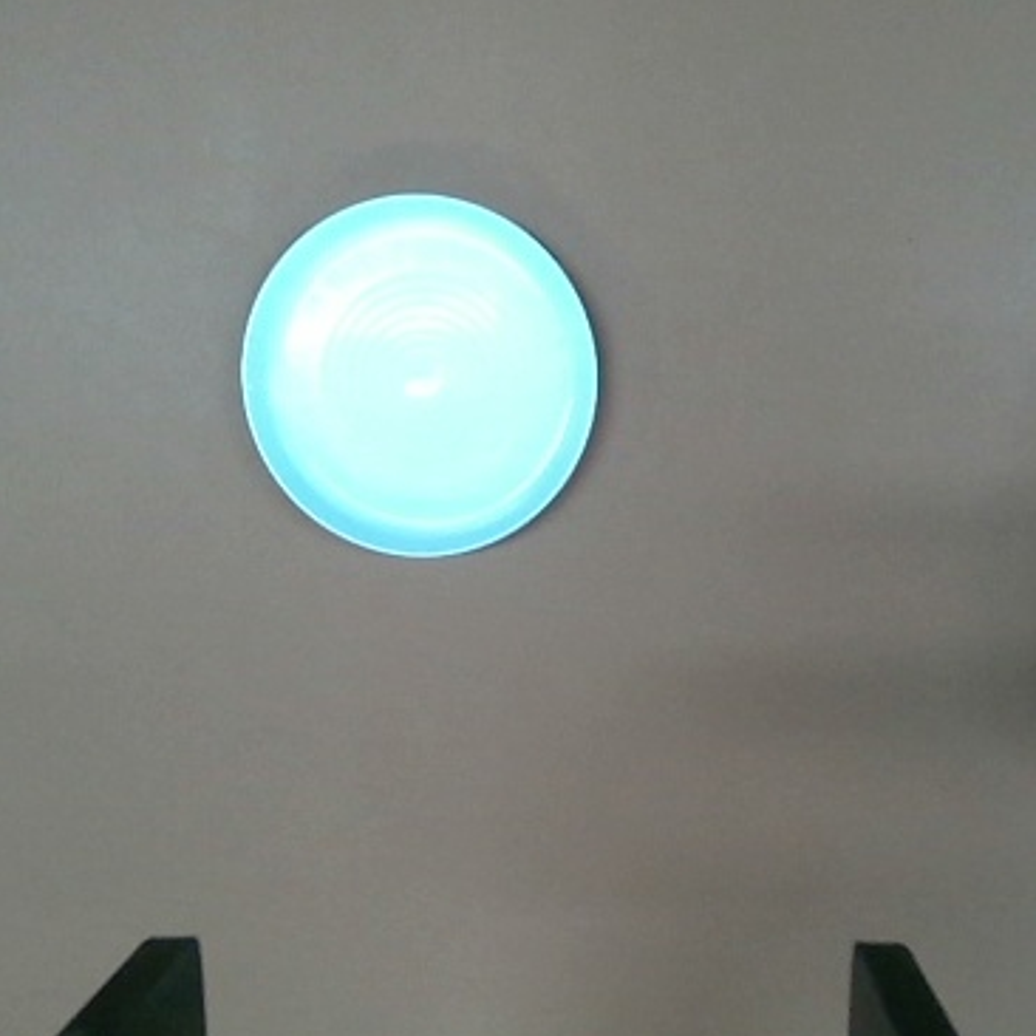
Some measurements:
Q: Can I get the width of the blue plate in mm?
A: 182 millimeters
Q: What is the distance between the camera and the blue plate in mm?
A: 575 millimeters
